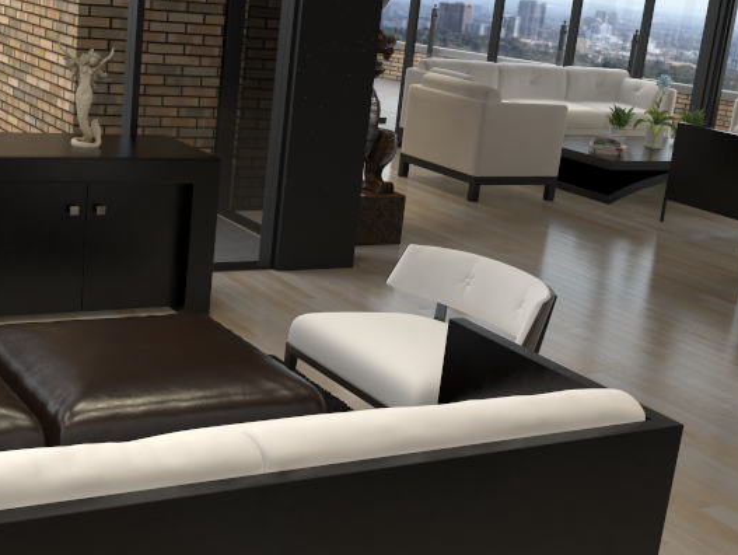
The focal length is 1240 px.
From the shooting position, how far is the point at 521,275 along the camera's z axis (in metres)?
4.32

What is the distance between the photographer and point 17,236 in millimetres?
5196

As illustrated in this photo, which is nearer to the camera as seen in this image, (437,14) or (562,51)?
(437,14)

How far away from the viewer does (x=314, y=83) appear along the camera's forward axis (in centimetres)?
648

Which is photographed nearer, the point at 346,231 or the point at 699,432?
the point at 699,432

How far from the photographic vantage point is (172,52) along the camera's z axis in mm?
6117

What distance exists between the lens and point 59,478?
2013 mm

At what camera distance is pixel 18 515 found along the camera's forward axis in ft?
6.38

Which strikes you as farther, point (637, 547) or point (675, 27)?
point (675, 27)

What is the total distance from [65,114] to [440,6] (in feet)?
21.1

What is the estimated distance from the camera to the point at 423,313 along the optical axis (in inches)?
244

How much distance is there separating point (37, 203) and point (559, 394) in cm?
316

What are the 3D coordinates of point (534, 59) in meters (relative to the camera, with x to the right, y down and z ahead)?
(1.64, -2.17, 12.50)

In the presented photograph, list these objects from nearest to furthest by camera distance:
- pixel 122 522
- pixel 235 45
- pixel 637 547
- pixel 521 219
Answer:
pixel 122 522 < pixel 637 547 < pixel 235 45 < pixel 521 219

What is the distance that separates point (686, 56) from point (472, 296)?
9.97 m

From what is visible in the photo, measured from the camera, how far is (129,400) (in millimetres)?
3310

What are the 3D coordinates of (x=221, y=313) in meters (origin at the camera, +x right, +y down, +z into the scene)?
(-0.69, 0.17, 5.78)

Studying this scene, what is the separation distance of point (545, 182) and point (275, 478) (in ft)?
25.3

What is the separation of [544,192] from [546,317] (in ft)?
19.1

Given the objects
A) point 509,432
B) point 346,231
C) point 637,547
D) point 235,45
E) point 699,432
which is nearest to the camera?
point 509,432

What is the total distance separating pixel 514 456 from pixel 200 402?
1.19 metres

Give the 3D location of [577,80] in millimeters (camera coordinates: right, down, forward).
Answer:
(2048, -1934, 12371)

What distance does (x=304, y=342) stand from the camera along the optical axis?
432 cm
